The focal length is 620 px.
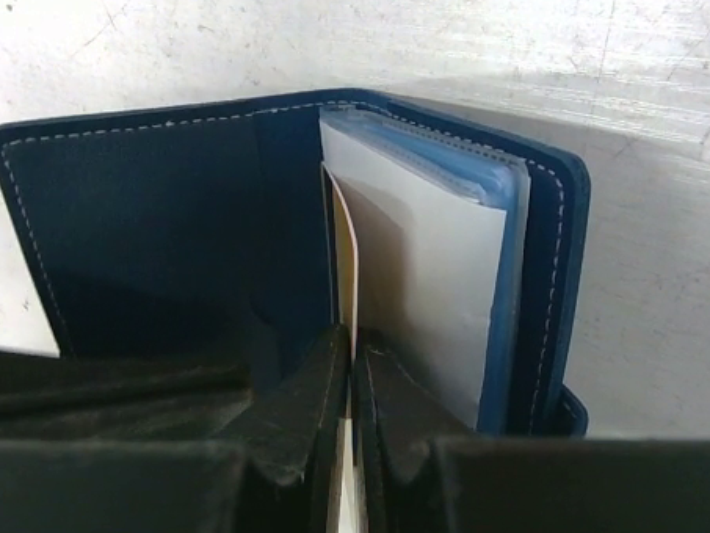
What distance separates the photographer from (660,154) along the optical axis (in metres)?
0.115

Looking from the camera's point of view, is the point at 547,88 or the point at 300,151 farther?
the point at 300,151

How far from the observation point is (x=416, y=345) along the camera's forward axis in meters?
0.129

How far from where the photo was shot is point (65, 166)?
0.438 feet

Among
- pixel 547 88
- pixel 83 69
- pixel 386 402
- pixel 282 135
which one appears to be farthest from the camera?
pixel 83 69

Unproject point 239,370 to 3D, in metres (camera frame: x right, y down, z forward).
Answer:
(-0.029, 0.026, 0.156)

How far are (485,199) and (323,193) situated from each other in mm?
58

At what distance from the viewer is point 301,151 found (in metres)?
0.146

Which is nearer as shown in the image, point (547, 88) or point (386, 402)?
point (386, 402)

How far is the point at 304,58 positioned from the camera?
0.155 meters

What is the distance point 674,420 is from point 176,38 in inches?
6.49

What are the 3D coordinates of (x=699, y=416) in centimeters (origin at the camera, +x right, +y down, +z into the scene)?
(7.3, 3.2, 13.0)

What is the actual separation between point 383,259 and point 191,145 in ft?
0.164

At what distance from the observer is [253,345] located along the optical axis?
0.534ft

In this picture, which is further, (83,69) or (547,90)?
(83,69)

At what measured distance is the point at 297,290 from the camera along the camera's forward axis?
0.161 metres

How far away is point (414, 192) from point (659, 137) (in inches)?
1.84

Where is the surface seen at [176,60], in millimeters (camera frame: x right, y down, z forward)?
(-53, -61, 183)

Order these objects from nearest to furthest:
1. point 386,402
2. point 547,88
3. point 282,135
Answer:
point 386,402 → point 547,88 → point 282,135

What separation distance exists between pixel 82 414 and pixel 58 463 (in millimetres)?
110

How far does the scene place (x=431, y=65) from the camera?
0.136 m

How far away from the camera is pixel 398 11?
0.135 m
